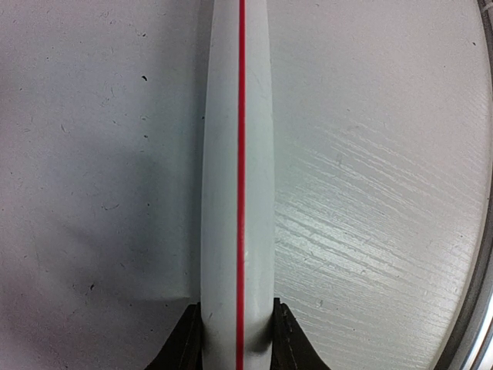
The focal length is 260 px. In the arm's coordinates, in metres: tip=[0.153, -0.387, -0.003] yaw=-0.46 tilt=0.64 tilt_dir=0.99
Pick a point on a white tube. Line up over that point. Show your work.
White tube: at (225, 288)
Going straight down, the gripper lands at: (240, 311)
Offset right in the image: about -0.007 m
Offset up in the image: about 0.016 m
Image right, in the arm's axes = (cos(yaw), sin(yaw)) = (cos(-0.46), sin(-0.46)) = (0.896, -0.444)
Image up, in the arm's axes = (-sin(yaw), cos(yaw)) = (0.444, 0.896)
Move = offset right * image right + offset up * image up = -0.007 * (0.896, -0.444) + 0.016 * (0.444, 0.896) = (0.001, 0.017) m
Goal = tip + move = (0.153, -0.387) + (0.001, 0.017) = (0.154, -0.370) m
Length of the move = sqrt(0.001^2 + 0.017^2) = 0.017 m
Lined up before the move (within 0.02 m)? 0.017 < 0.02, so yes
